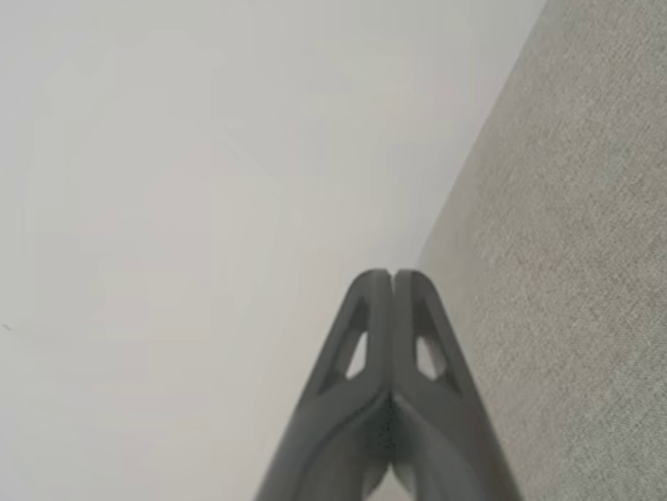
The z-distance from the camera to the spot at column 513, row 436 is 27 cm.
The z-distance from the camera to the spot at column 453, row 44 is 53 cm.
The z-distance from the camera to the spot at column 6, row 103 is 51 cm.
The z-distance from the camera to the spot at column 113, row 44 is 49 cm.
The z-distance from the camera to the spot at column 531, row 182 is 30 cm.
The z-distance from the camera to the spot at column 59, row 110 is 52 cm.
